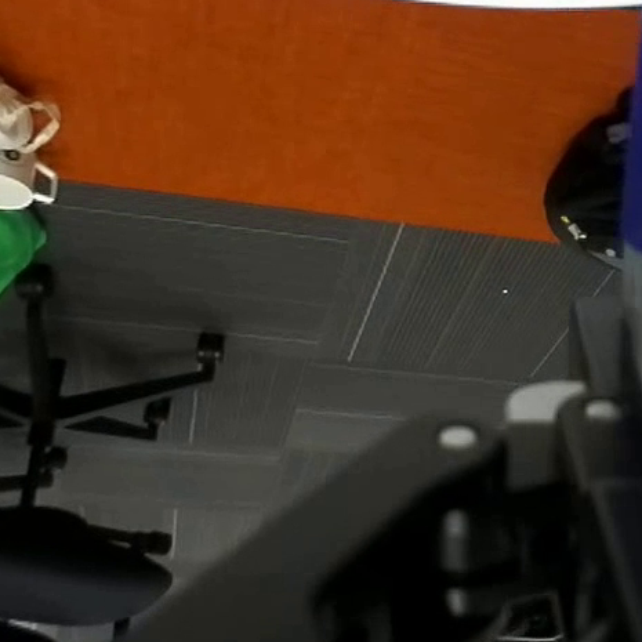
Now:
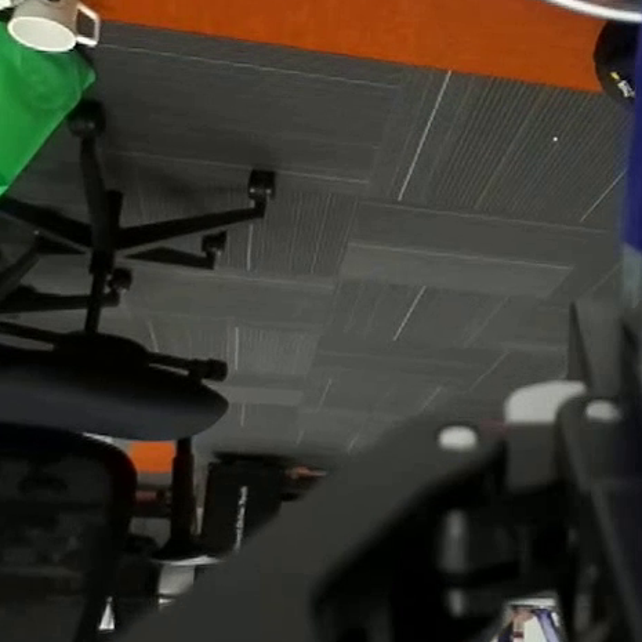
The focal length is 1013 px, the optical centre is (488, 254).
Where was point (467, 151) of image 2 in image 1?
[418, 306]
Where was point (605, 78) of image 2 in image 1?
[555, 222]
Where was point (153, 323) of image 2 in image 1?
[86, 508]
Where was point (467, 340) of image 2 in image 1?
hidden
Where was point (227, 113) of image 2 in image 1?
[178, 274]
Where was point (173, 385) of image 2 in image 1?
[114, 559]
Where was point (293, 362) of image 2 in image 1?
[233, 545]
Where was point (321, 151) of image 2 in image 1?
[271, 310]
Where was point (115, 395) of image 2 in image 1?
[52, 572]
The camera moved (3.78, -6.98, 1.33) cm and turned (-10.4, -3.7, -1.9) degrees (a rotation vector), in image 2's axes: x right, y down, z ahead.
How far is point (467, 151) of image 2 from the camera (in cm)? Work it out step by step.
Match in image 1: (418, 306)
Lens distortion: small
Corrected for the turn = (418, 306) rotated by (10.4, 3.7, 1.9) degrees = (485, 120)
Shift in y = 120 - 151 = -31 px
Pixels from centre = 120 - 254 = -134 px
Depth = (focal length · move down - pixels from centre · move ahead) / shift = (1013 · (-6.98) - (-134) · 1.33) / (-31) = (-7070.74 - (-178.22)) / (-31) = -6892.52 / (-31) = 222.3 cm
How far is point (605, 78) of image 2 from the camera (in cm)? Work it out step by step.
Match in image 1: (555, 222)
Lens distortion: small
Corrected for the turn = (555, 222) rotated by (10.4, 3.7, 1.9) degrees = (628, 37)
Shift in y = 37 - 78 = -41 px
Pixels from centre = 37 - 254 = -217 px
Depth = (focal length · move down - pixels from centre · move ahead) / shift = (1013 · (-6.98) - (-217) · 1.33) / (-41) = (-7070.74 - (-288.61)) / (-41) = -6782.13 / (-41) = 165.4 cm
